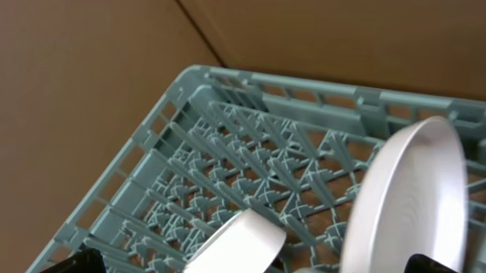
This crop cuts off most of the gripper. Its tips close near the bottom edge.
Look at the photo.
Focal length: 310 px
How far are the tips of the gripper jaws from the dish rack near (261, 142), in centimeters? 39.7 centimeters
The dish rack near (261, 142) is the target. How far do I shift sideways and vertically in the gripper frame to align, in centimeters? 0.9 centimeters to the right, 12.3 centimeters down
